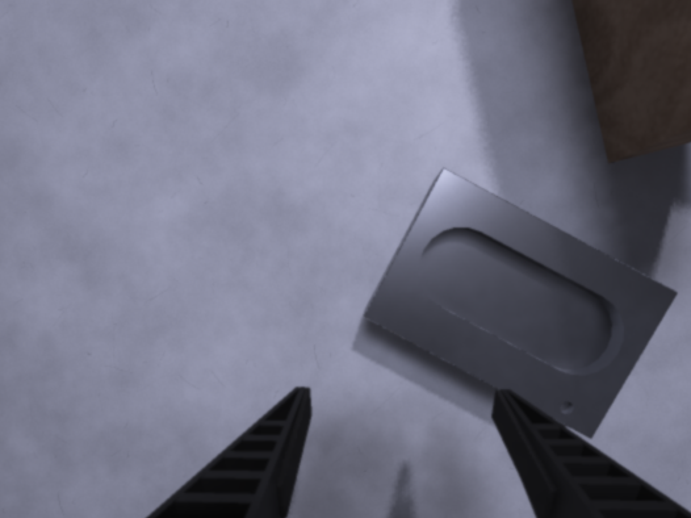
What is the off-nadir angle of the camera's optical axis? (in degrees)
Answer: 6°
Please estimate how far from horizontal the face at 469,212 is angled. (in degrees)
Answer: 0°
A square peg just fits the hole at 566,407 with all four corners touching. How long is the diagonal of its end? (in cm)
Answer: 0.6 cm
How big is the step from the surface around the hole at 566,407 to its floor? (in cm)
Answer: 0.3 cm
